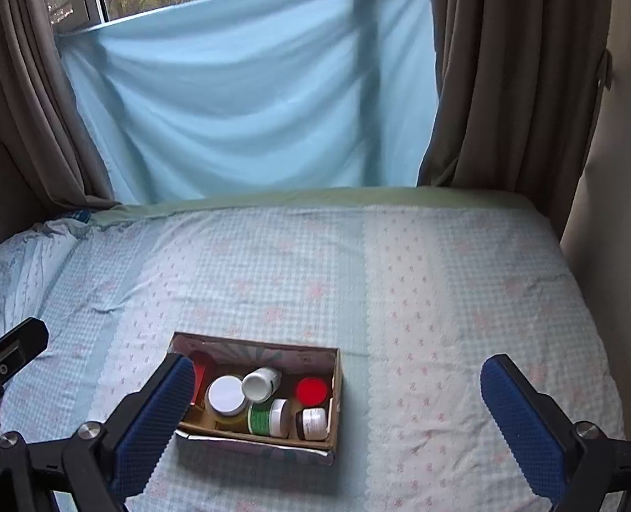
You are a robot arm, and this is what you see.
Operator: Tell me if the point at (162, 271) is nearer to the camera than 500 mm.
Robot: no
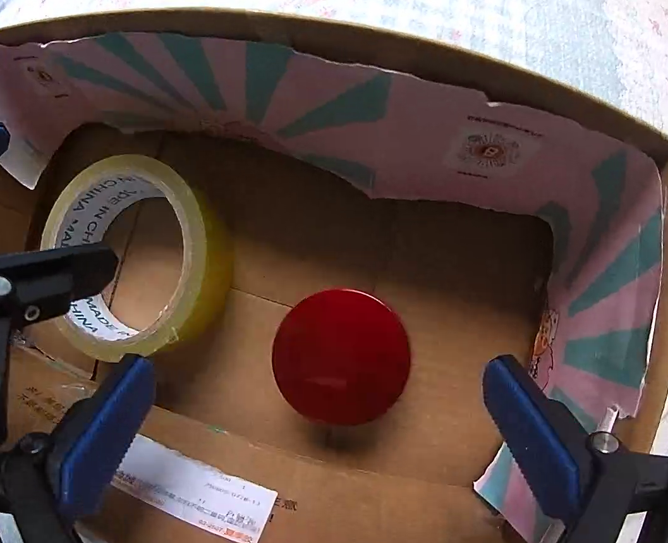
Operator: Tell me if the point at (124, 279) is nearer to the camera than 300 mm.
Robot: yes
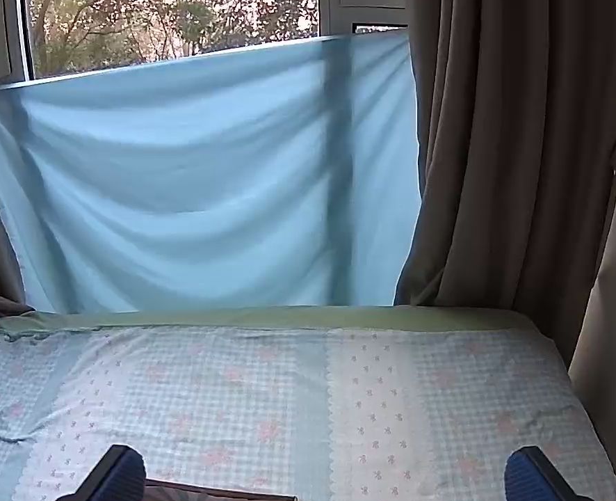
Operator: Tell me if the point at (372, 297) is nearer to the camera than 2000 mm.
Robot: yes
